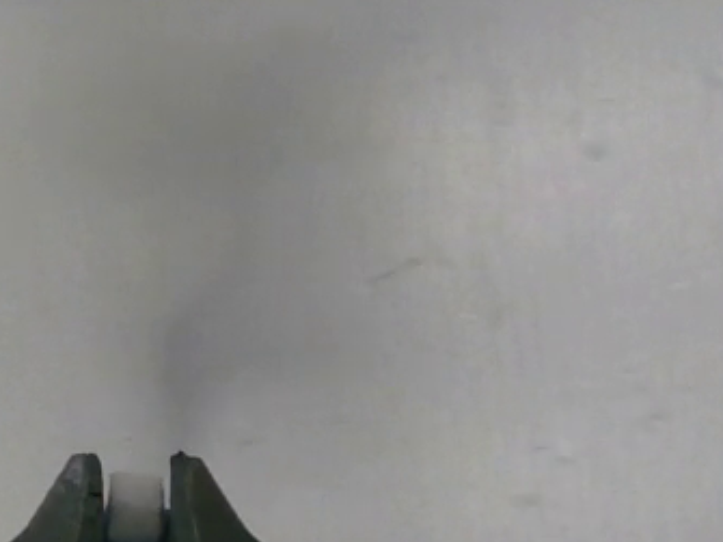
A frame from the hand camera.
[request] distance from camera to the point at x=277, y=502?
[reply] Maybe 19.3 centimeters.
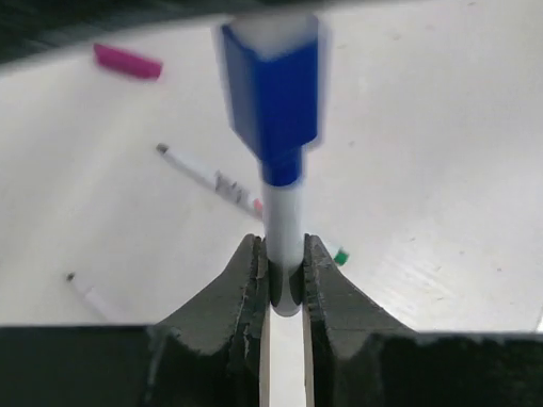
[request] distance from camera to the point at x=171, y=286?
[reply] Maybe 27.4 centimeters.
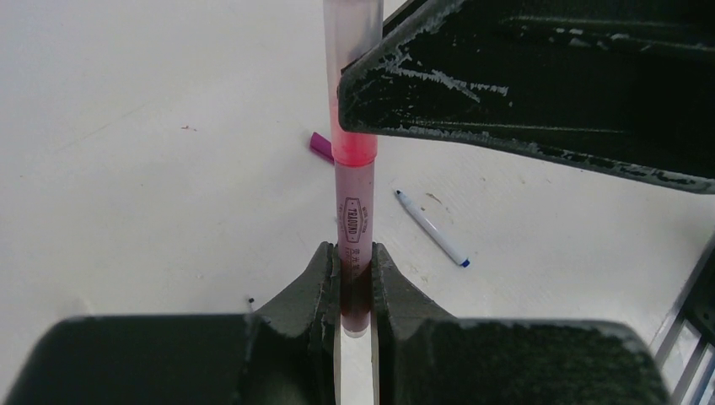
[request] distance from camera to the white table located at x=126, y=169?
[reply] Maybe 27.5 centimeters.
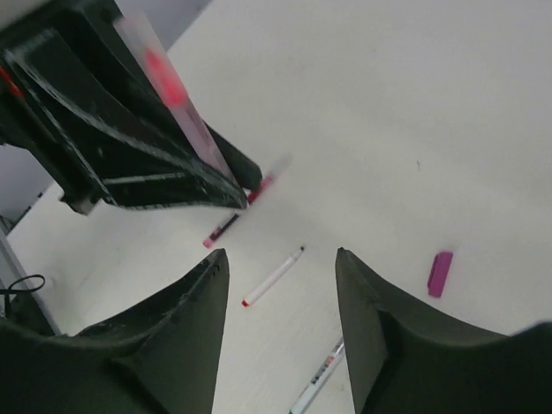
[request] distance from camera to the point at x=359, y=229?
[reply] Maybe 38.5 centimeters.
